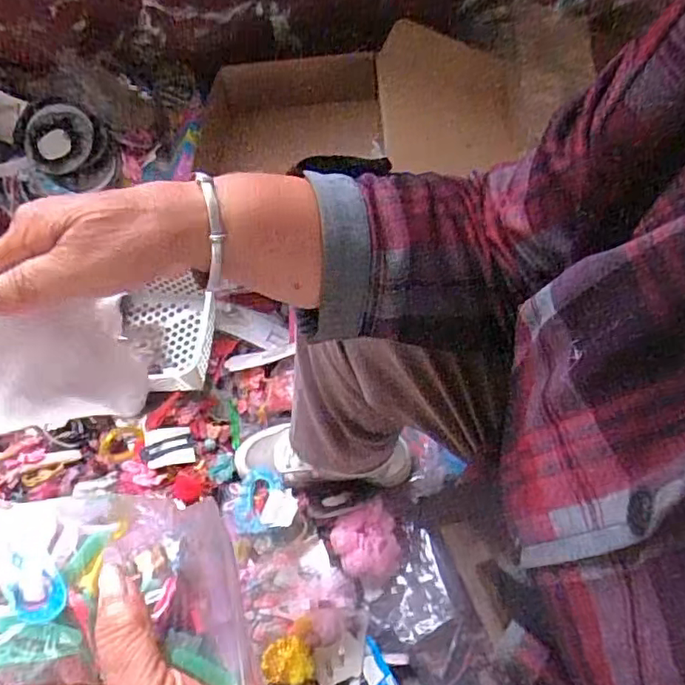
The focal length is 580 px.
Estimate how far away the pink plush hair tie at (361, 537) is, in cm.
76.0
